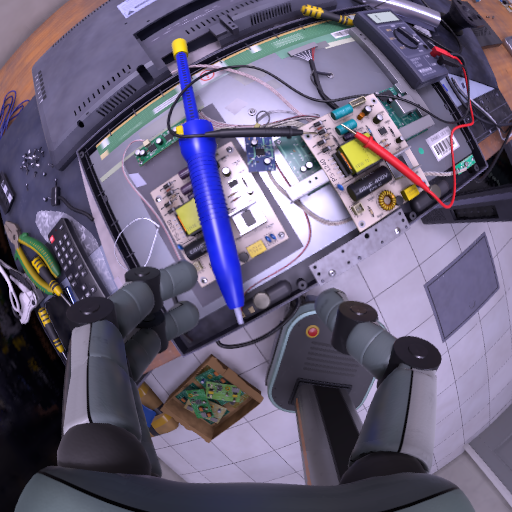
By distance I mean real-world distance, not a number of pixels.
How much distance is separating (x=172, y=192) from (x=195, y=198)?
0.047 metres

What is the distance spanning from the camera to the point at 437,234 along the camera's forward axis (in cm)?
102.3

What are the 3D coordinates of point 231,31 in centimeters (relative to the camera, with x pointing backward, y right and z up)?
(-21.9, -3.0, 27.4)

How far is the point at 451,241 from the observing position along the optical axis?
3.349 ft

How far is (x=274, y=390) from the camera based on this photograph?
0.862 metres

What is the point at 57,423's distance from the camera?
0.237 m

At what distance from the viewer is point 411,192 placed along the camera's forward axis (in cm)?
20.6

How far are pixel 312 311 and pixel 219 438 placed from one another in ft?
3.310

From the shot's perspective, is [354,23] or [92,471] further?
[354,23]

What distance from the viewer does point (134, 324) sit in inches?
3.24

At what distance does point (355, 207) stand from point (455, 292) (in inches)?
51.08

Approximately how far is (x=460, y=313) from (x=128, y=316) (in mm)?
1554

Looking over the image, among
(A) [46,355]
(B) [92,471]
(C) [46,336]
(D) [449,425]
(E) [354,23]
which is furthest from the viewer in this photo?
(D) [449,425]

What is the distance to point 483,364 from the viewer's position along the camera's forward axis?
1.064 metres

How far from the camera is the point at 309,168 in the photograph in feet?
0.739

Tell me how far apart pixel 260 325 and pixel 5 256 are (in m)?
0.985

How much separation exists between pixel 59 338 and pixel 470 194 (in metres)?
1.128

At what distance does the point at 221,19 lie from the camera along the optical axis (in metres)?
0.212

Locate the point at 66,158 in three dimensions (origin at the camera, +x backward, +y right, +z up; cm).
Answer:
(-25.5, -25.8, 13.3)

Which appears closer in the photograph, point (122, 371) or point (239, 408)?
point (122, 371)

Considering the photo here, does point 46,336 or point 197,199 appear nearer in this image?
point 197,199

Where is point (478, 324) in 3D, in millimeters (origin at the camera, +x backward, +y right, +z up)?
(-1046, 1332, -410)

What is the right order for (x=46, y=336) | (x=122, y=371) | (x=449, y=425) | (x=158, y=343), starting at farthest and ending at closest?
(x=449, y=425) → (x=46, y=336) → (x=158, y=343) → (x=122, y=371)
